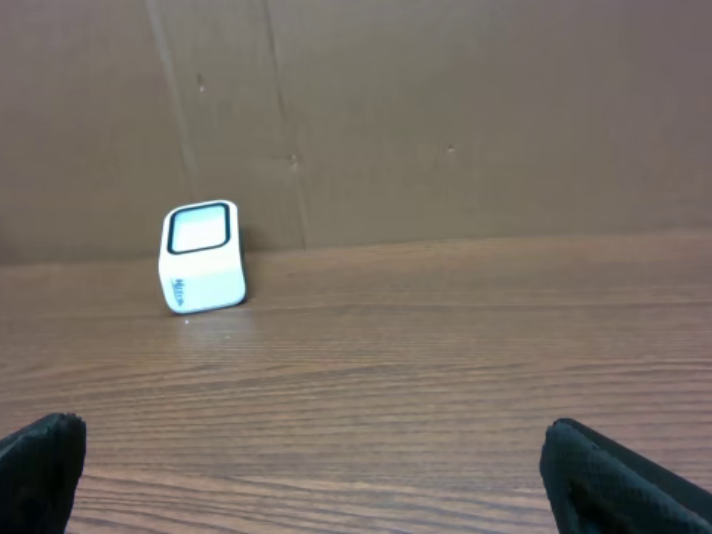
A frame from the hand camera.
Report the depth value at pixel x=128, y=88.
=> 57.8 cm.
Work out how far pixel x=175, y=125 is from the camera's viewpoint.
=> 59.4 cm.
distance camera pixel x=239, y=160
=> 60.8 cm.
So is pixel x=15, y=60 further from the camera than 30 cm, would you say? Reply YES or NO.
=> YES.
